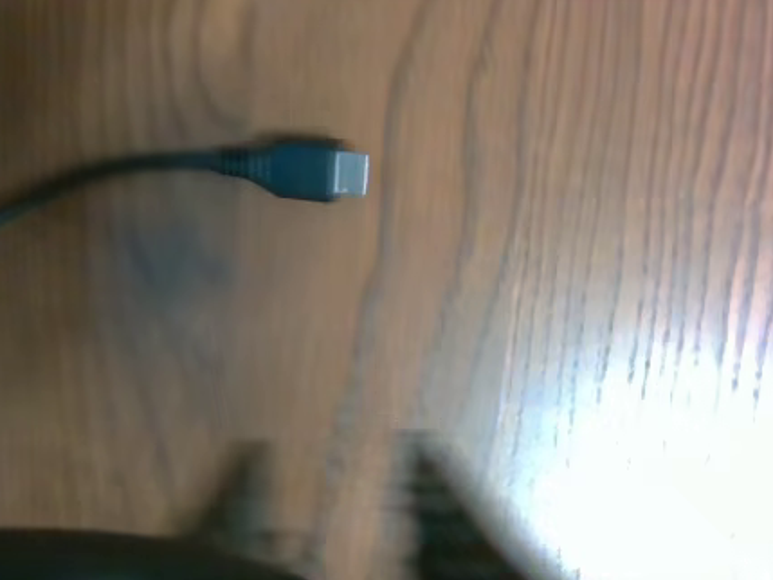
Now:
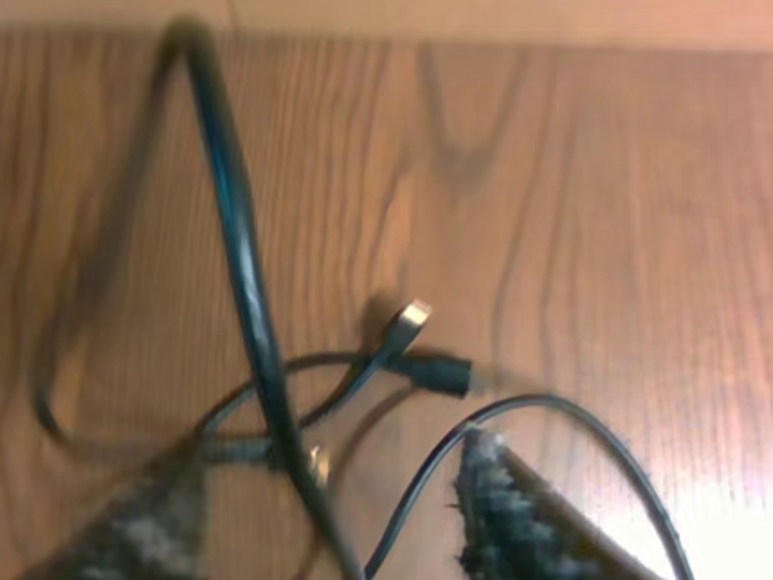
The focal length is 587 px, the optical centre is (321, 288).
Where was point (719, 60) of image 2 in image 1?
out of view
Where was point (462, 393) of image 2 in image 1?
[328, 217]
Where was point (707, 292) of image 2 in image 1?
[760, 57]
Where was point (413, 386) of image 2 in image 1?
[256, 205]
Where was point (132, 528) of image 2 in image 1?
on the gripper
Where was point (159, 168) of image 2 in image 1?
out of view
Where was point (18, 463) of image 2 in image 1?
out of view
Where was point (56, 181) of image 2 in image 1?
out of view
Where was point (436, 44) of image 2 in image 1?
out of view
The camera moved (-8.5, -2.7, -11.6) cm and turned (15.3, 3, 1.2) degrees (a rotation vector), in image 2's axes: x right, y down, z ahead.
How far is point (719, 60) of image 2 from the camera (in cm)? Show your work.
In image 1: out of view, so can't triangulate
Estimated depth ≈ 35.9 cm
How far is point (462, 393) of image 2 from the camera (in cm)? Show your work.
In image 1: (328, 217)
Lens distortion: small
Without the rotation = (328, 217) rotated by (-15.3, -3, -1.2) degrees = (297, 375)
Shift in x = 297 − 462 = -165 px
Pixels from centre = 297 − 321 = -24 px
Depth = (focal length × move right − pixels from centre × move ahead) / shift = (587 × (-8.5) − (-24) × (-11.6)) / (-165) = (-4989.5 − 278.4) / (-165) = -5267.9 / (-165) = 31.9 cm
